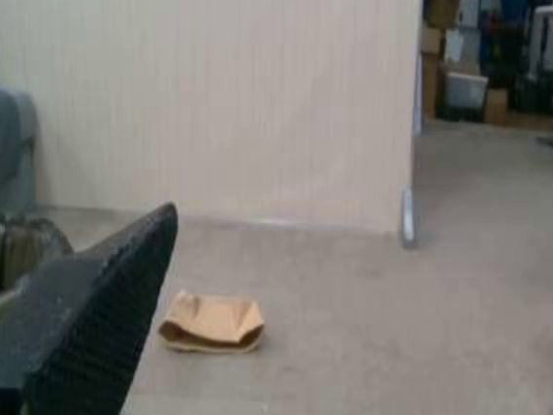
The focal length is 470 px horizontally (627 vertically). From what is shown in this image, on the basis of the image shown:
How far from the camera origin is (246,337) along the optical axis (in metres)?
0.938

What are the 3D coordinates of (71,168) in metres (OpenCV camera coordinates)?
(-0.675, -0.098, 1.681)

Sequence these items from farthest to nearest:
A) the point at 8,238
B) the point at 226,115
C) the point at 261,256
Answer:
the point at 226,115 > the point at 261,256 > the point at 8,238

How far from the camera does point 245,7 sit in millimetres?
1484

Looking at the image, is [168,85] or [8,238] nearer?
[8,238]

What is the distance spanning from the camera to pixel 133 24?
1547 mm

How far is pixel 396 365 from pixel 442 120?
339.0 centimetres

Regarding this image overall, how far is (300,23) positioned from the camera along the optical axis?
1.468 m

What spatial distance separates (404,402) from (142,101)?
1167 mm

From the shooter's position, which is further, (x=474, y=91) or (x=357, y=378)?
(x=474, y=91)

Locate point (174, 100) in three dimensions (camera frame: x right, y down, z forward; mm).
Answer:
(-325, -259, 1585)

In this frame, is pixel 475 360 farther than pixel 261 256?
No

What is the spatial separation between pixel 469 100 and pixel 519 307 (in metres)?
3.119

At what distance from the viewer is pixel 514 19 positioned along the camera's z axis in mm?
5542

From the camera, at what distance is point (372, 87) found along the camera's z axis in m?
1.476

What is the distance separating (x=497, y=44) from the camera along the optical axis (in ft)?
18.154

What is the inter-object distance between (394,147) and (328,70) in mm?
283

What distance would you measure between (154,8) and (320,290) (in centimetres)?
86.9

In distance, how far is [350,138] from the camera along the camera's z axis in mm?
1525

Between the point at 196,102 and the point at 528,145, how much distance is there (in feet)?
8.684

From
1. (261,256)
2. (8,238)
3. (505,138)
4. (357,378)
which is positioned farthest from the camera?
(505,138)

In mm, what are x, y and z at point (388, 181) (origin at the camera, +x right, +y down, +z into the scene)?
(370, -63, 1537)

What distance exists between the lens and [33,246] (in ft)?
1.916
